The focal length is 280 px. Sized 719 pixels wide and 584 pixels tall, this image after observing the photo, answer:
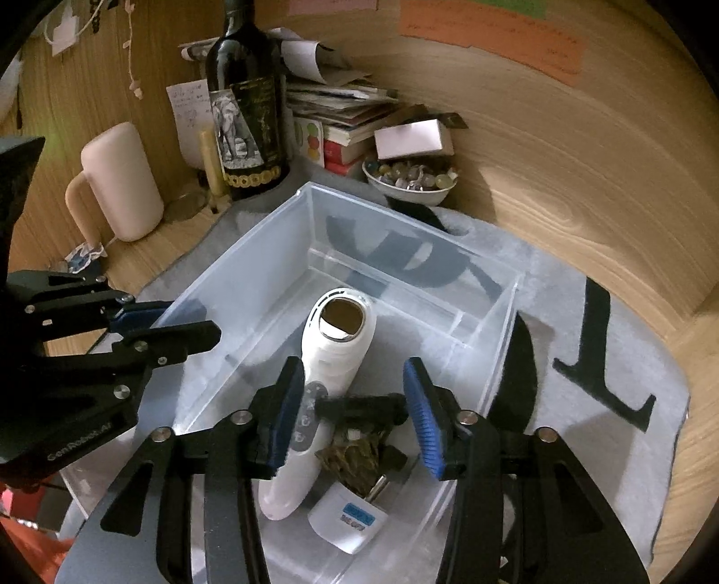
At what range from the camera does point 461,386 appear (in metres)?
0.181

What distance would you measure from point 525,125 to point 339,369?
309 mm

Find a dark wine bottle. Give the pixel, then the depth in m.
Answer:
(250, 112), 0.195 m

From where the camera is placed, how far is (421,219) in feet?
0.883

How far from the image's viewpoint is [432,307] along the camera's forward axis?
20.9 centimetres

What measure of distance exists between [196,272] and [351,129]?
21.1cm

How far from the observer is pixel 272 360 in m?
0.189

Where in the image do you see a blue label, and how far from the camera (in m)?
[359,514], 0.100 m

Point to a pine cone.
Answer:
(355, 458)

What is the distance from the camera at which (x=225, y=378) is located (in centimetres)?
17.8

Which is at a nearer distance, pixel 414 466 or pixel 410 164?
pixel 414 466

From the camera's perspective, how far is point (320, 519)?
0.329ft

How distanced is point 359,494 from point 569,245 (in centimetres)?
35.3

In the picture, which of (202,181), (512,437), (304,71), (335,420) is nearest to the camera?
(512,437)

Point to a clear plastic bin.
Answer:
(251,252)

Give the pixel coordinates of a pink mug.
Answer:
[119,184]

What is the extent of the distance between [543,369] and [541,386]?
1.6cm

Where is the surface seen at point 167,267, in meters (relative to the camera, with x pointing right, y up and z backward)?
(-0.205, 0.034, -0.256)

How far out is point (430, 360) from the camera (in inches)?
7.63

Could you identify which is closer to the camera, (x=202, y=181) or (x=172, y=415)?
(x=172, y=415)

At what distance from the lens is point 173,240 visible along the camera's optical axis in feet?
0.936

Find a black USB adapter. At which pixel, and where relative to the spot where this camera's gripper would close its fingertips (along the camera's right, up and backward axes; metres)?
(360, 411), offset (0.003, -0.026, -0.016)

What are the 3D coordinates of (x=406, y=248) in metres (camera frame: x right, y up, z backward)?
(0.036, 0.034, -0.184)
